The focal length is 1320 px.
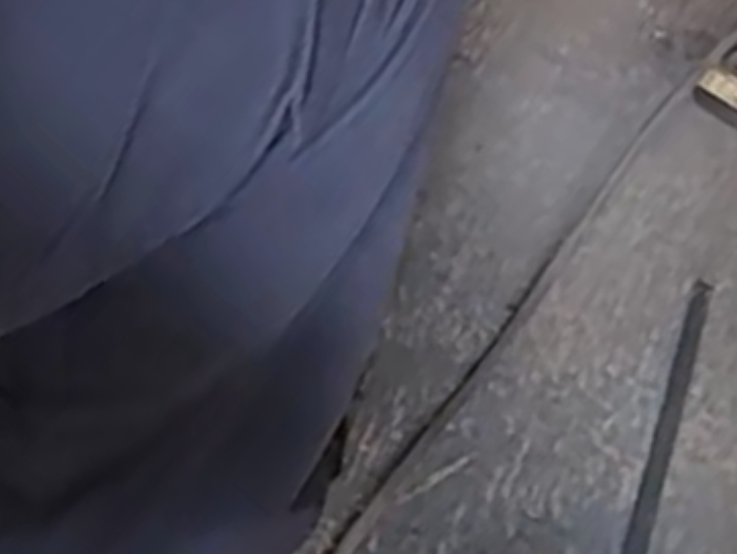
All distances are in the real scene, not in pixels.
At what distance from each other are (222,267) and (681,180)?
1.895ft

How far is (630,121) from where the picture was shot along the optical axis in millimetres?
1010

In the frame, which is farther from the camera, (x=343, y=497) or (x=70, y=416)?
(x=343, y=497)

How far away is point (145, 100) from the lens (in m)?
0.385

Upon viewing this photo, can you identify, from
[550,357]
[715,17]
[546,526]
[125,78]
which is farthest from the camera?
[715,17]

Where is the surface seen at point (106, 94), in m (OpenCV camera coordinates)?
(-0.076, -0.053, 0.383)

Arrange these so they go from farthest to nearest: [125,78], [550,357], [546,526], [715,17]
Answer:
1. [715,17]
2. [550,357]
3. [546,526]
4. [125,78]

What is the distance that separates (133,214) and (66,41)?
58mm

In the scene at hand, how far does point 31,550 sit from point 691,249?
525 mm

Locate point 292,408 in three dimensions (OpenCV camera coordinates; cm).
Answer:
(-3.1, 5.3, 53.5)

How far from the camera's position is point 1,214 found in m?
0.397

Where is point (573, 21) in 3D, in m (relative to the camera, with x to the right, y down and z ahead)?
(0.176, -0.219, 1.117)

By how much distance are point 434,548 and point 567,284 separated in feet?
0.758

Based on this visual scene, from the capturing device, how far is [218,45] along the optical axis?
375 mm

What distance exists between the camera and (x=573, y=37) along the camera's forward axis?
1.092 m

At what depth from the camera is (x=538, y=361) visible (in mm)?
819

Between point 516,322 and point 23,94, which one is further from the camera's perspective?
point 516,322

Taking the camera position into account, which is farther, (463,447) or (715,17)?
(715,17)

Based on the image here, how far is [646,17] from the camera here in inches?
44.40

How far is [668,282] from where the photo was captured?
87.4 centimetres

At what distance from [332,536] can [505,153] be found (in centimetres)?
35.7

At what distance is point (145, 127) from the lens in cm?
38.9

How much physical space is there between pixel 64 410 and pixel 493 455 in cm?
32.6
